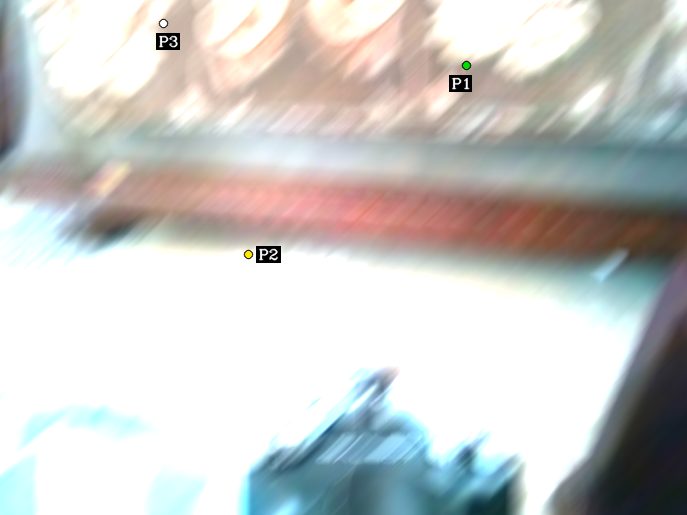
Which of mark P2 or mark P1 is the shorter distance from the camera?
mark P1

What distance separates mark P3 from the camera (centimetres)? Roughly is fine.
52 cm

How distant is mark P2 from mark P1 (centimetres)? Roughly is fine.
56 cm

